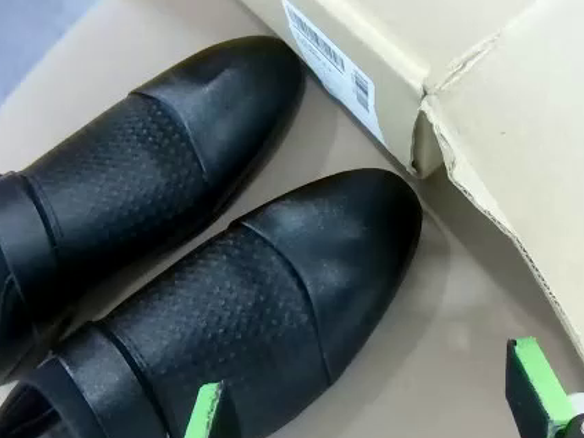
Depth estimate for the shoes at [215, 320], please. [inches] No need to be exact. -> About 8 in.
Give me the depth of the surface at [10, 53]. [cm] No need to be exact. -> About 154 cm.
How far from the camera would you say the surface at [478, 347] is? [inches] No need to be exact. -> About 9 in.
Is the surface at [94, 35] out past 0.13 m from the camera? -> Yes.
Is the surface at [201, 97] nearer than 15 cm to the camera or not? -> No.
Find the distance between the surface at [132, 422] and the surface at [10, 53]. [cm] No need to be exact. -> About 180 cm.
